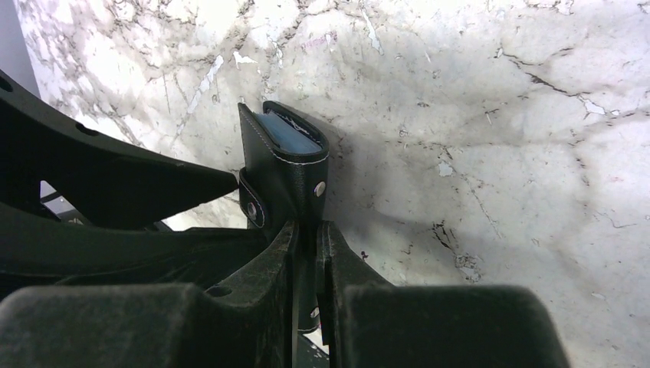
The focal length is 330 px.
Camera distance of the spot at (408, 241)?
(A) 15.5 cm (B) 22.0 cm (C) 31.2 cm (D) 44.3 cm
A

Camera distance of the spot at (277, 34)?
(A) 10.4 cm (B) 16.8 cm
B

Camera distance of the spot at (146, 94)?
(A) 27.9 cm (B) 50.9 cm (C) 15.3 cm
A

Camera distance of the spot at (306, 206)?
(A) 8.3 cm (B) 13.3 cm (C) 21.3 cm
B

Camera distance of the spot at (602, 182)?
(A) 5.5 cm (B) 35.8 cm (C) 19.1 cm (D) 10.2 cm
D

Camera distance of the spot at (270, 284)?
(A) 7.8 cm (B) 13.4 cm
A

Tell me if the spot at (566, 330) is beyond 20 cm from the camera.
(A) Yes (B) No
B

